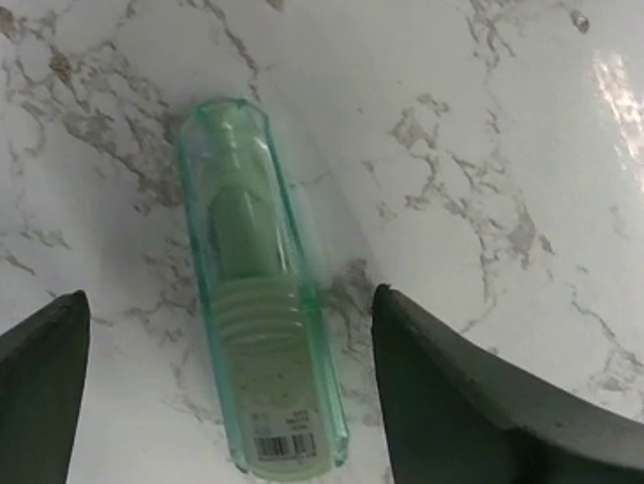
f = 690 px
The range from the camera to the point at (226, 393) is 6.0 inches.
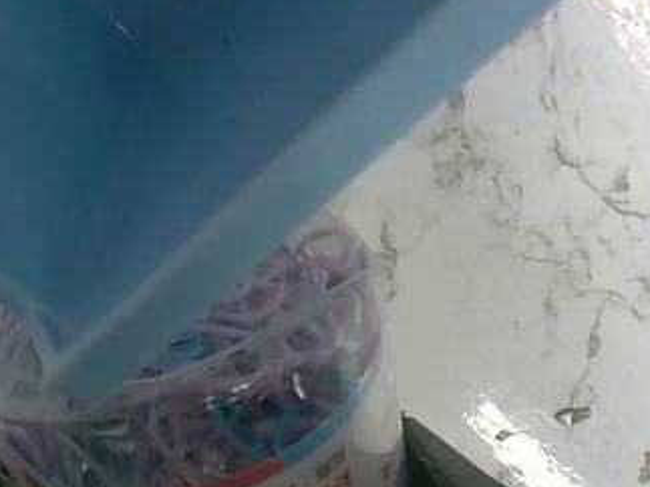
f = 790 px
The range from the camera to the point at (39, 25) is 3.6 inches.
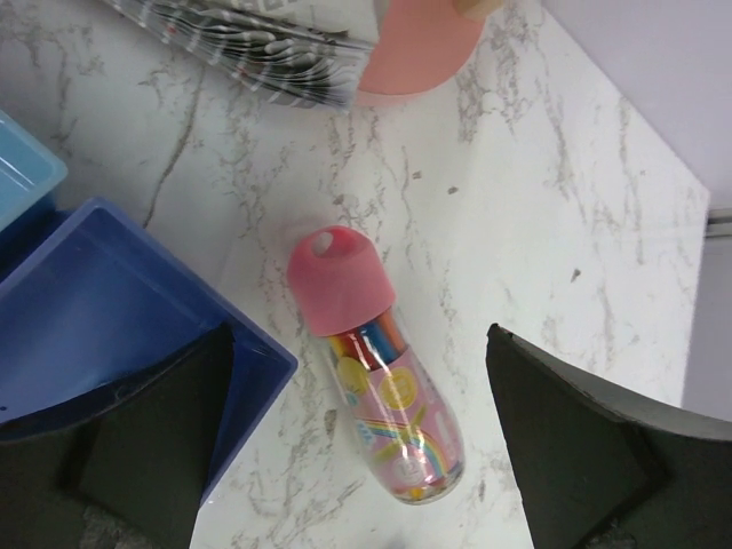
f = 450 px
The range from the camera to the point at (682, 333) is 17.8 inches.
